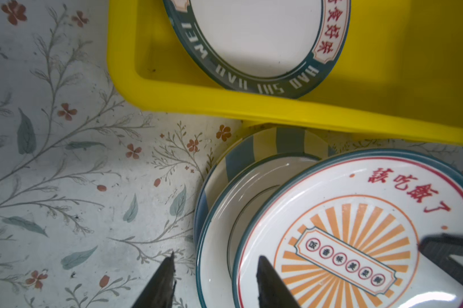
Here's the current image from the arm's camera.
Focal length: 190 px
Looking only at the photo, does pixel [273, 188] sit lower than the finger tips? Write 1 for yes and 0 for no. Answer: 0.
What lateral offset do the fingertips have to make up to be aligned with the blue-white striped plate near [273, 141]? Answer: Approximately 6.7 cm right.
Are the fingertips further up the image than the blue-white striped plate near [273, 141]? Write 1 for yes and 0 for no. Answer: 0.
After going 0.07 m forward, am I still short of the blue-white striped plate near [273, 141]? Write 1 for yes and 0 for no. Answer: 1
